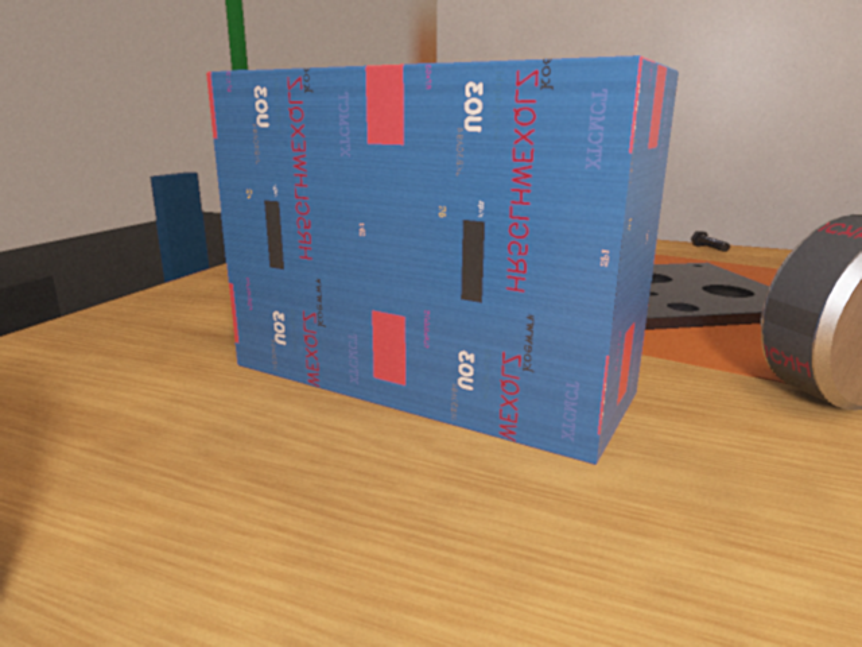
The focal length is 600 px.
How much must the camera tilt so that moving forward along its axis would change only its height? 71°
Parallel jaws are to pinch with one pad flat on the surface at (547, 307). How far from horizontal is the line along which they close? 0°
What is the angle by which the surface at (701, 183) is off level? 90°
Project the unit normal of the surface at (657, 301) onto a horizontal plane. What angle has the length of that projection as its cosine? 88°
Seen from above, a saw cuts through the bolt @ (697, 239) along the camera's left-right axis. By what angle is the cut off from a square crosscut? 10°
